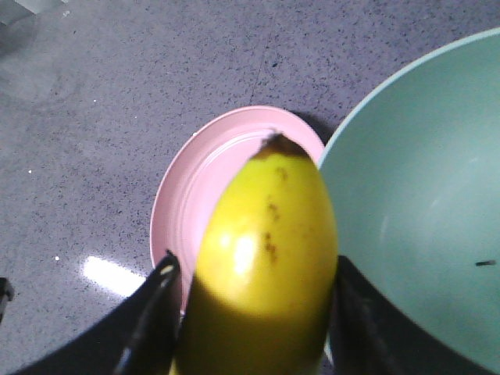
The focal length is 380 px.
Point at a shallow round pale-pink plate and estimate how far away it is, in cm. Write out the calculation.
Pixel: (217, 150)
Endpoints: (152, 261), (288, 111)
Size in the image = √((288 − 152)² + (261 − 111)²) = 202 px
True size ≈ 19.2 cm
Depth = focal length × true size / size in the image = 380 × 19.2 / 202 = 36.1 cm
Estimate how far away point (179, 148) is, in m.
0.434
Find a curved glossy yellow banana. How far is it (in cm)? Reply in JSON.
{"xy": [255, 320], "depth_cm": 9.1}
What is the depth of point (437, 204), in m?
0.247
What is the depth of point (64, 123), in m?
0.613
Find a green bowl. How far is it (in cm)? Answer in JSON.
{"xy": [410, 163], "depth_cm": 24.5}
